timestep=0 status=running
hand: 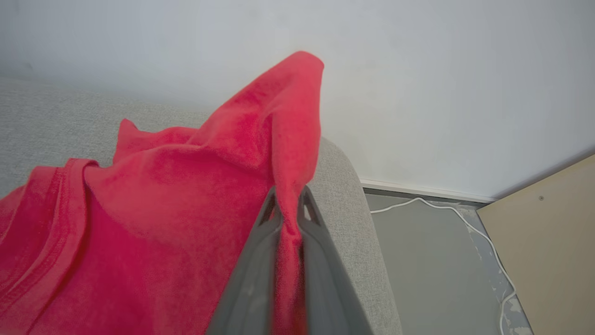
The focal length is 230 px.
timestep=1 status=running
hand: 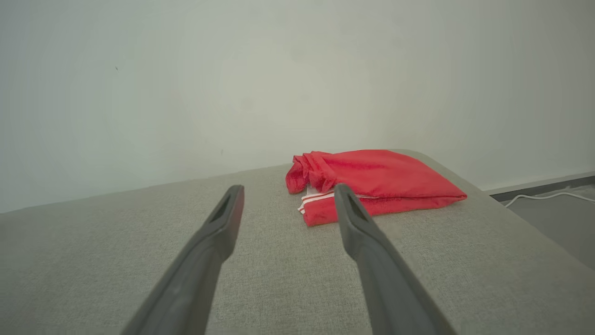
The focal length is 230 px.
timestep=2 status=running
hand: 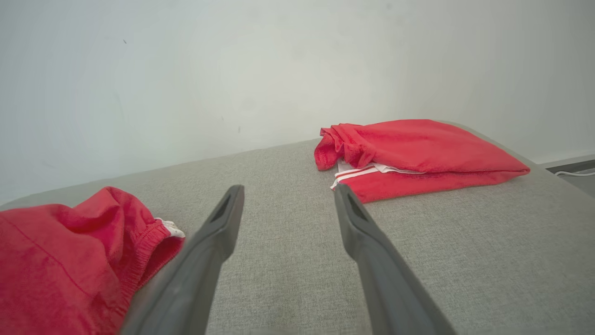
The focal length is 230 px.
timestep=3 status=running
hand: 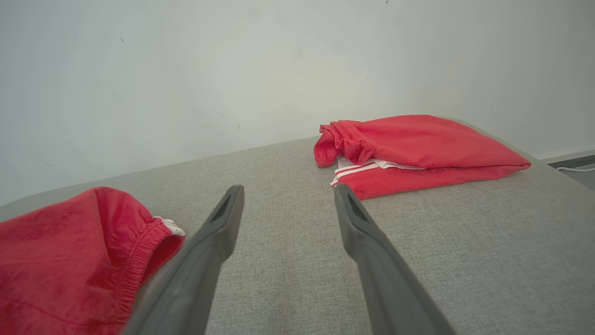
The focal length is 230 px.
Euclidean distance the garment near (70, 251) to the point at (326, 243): 195 mm.
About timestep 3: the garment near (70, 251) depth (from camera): 158 mm.
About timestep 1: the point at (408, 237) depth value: 247 mm.
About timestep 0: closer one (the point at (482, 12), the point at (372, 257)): The point at (372, 257).
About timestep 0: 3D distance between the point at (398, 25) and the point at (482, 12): 106 mm.
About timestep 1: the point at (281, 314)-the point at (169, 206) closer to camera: The point at (281, 314).
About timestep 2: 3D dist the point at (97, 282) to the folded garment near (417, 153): 317 mm.
